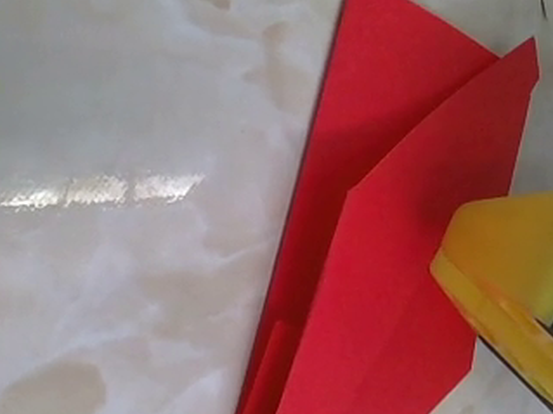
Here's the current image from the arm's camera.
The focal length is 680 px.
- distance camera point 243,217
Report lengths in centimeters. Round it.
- Somewhere near 17cm.
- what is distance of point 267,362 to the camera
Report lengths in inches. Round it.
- The camera is 7in from point 267,362.
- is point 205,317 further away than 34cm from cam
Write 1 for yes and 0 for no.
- 0
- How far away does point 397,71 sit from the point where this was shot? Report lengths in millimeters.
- Somewhere near 205mm.
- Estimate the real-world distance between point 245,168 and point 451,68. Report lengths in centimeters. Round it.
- ~8cm
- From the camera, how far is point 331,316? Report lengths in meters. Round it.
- 0.19m from the camera.
